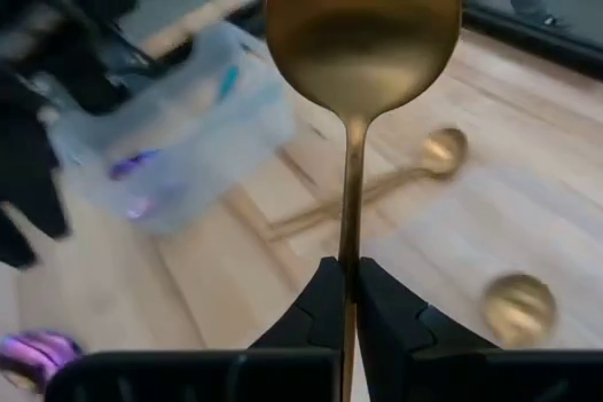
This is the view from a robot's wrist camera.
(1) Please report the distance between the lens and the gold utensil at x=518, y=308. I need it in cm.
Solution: 21.6
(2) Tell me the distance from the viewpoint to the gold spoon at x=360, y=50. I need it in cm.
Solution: 10.1
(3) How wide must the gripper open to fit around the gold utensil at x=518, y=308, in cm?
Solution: 4.0
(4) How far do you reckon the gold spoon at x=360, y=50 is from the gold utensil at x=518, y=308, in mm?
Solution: 186
